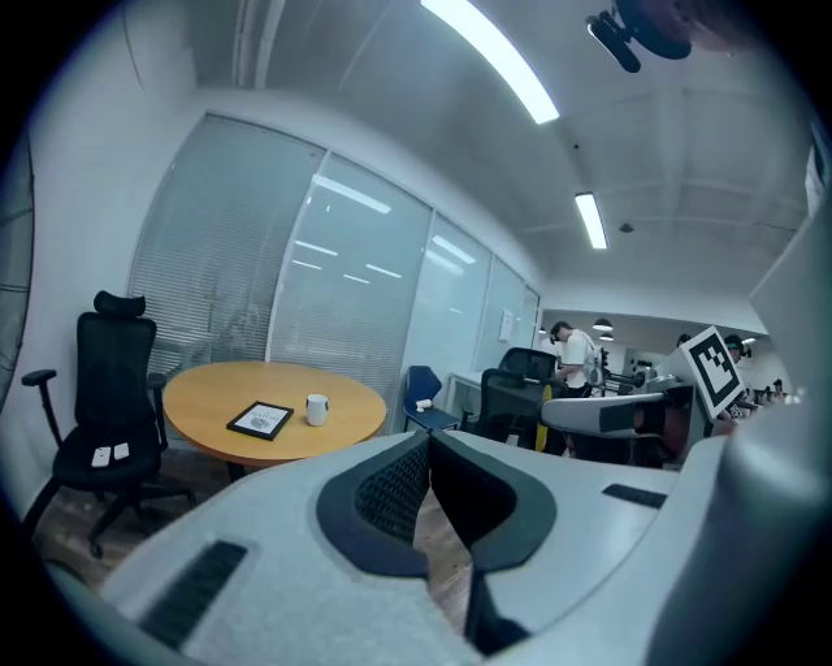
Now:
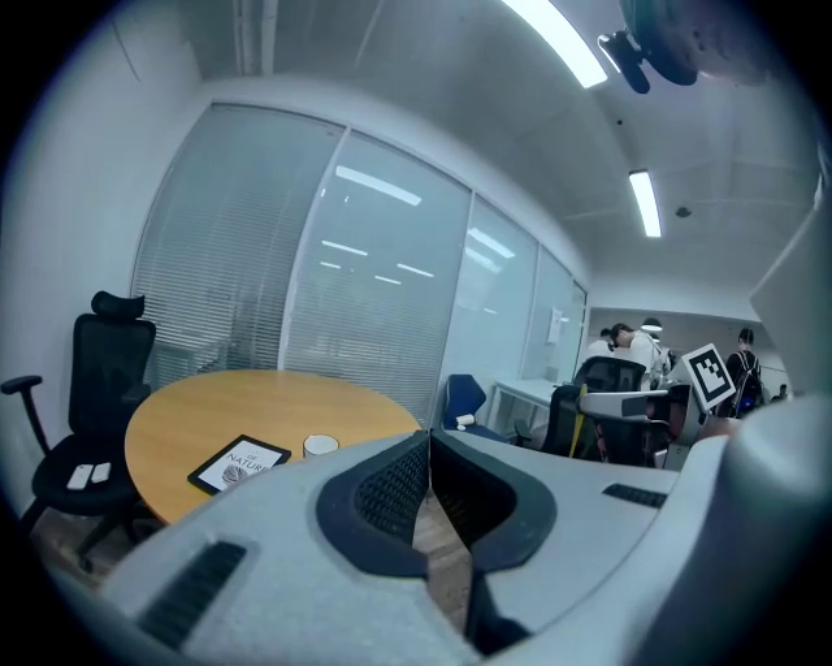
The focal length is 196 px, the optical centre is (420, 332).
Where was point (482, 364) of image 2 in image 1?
[439, 357]
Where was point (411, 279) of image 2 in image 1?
[379, 279]
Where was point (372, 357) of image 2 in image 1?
[344, 348]
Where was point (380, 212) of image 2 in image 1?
[353, 226]
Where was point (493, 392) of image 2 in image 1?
[449, 381]
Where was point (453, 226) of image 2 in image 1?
[416, 237]
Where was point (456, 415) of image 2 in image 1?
[416, 400]
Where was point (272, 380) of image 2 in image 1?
[263, 366]
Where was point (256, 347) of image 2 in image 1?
[246, 343]
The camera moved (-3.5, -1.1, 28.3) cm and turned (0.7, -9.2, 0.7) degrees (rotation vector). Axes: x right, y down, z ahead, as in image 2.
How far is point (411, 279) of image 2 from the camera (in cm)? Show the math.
In image 1: (379, 279)
Lens distortion: small
With the camera's turn undone = (379, 279) rotated by (-0.7, 9.2, -0.7) degrees = (411, 283)
Parallax in y = 283 - 279 = 4 px, too small to triangulate
Estimated depth ≈ 128.1 cm
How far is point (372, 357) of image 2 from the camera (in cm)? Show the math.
In image 1: (344, 348)
Lens distortion: small
With the camera's turn undone = (344, 348) rotated by (-0.7, 9.2, -0.7) degrees = (379, 350)
Parallax in x = 379 - 372 = 7 px, too small to triangulate
Estimated depth ≈ 121.6 cm
